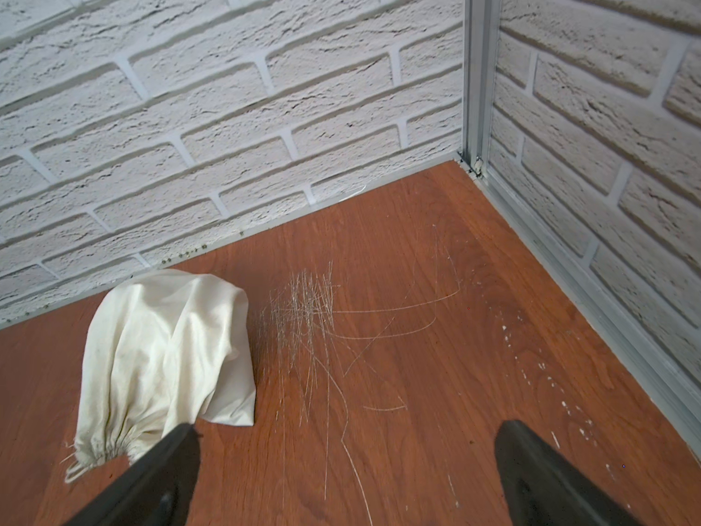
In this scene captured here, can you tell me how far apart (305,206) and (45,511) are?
46.4cm

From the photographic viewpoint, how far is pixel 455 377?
304 millimetres

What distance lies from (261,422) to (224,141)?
1.135 feet

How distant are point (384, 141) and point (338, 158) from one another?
0.077m

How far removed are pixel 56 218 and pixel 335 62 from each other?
0.460m

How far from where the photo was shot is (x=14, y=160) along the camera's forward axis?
1.320 feet

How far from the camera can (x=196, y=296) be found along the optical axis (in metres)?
0.287

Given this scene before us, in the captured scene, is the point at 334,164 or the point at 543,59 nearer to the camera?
the point at 543,59

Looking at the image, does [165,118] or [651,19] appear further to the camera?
[165,118]

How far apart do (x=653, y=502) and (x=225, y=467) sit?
1.152ft

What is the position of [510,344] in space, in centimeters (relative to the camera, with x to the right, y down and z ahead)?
(15.9, 7.5, 30.9)

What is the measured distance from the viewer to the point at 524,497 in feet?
0.257

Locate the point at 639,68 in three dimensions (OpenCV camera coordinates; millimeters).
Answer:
(218, -137, 234)

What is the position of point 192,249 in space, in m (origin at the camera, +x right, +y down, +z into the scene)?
(-0.280, -0.023, 0.551)

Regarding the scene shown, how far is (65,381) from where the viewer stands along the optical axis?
1.398 ft

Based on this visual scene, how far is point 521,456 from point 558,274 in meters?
0.332

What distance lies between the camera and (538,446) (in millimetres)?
80

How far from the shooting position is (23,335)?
50.5 cm

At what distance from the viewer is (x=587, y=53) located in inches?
10.83

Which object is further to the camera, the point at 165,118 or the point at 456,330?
the point at 165,118

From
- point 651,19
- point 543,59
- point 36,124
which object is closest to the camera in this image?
point 651,19

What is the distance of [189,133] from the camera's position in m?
0.425

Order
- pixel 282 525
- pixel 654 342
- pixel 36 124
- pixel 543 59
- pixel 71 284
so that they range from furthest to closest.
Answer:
pixel 71 284 → pixel 36 124 → pixel 543 59 → pixel 654 342 → pixel 282 525
